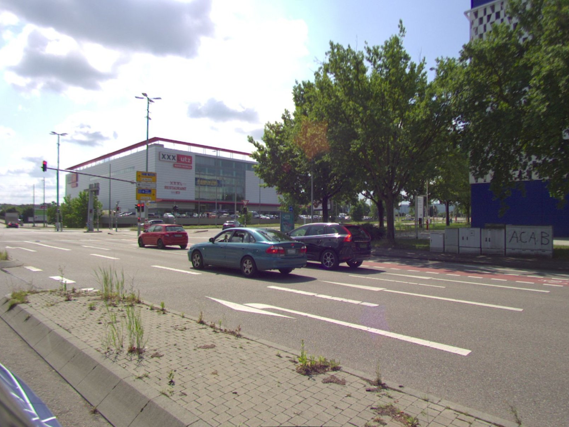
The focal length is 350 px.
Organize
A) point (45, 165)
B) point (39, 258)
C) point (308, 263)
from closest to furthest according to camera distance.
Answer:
point (308, 263), point (39, 258), point (45, 165)

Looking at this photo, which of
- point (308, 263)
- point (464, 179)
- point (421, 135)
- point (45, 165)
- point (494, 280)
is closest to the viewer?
point (308, 263)

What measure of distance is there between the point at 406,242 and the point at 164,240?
1754 centimetres

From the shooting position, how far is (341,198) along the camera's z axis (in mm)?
38871

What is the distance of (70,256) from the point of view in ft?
54.4

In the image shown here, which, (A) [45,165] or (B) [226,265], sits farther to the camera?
(A) [45,165]

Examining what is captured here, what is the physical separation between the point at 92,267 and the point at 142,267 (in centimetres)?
154

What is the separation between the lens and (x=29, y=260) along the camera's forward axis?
1424 cm

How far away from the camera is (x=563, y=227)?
2784cm

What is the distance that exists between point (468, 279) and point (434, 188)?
4581cm

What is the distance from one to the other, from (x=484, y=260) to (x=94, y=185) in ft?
171

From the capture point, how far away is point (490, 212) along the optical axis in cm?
3166

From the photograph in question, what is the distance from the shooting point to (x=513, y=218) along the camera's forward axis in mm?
30367

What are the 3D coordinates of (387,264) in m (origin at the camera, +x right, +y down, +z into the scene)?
(4.63, 2.19, 15.61)

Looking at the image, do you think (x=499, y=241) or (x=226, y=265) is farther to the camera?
(x=499, y=241)

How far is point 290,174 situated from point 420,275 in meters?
22.9

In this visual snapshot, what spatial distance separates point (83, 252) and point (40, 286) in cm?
1156

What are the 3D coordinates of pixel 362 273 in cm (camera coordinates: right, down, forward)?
(268, 198, 1200)

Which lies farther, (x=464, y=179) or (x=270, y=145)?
(x=464, y=179)

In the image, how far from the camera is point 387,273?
11888 millimetres

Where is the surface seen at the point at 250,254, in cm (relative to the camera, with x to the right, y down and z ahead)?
(-93, 112, 1006)

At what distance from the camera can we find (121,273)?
10.8 metres

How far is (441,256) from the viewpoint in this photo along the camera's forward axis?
1940 centimetres
